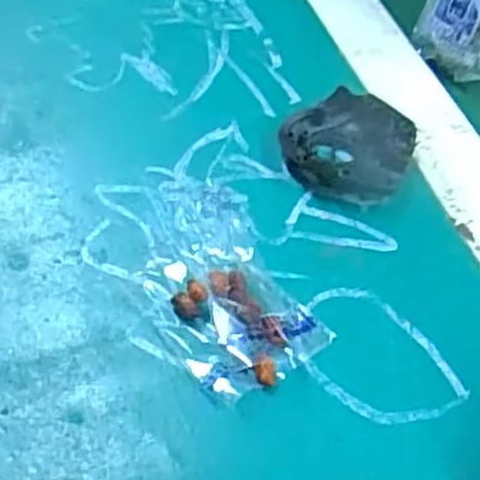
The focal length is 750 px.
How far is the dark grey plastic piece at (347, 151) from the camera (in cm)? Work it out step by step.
Edge pixels: (279, 144), (416, 144)
True span ≈ 6.4 cm
Span in pixels = 416 - 279 = 137 px
Depth = focal length · true span / span in pixels = 750 · 6.4 / 137 = 35.0 cm
